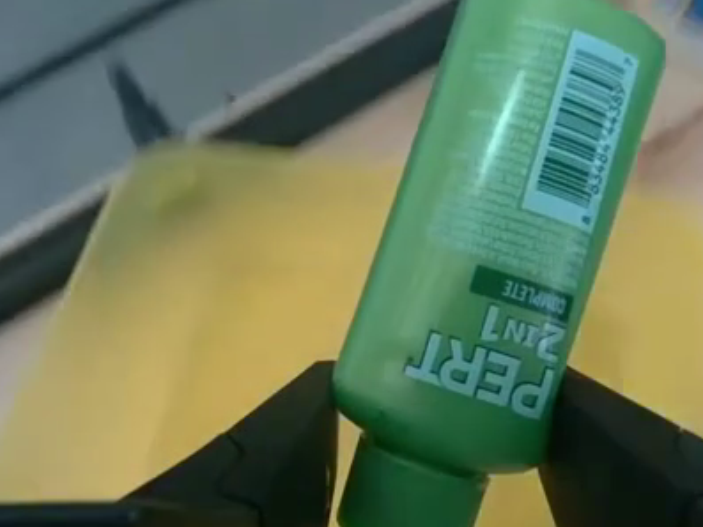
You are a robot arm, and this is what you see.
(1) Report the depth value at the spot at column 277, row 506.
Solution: About 2.5 in
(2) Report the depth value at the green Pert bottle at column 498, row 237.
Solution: About 3.2 in
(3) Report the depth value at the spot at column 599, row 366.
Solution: About 8.3 in
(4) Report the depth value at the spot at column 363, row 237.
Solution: About 10.0 in
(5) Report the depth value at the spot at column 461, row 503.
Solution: About 3.3 in
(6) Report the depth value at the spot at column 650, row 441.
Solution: About 2.7 in
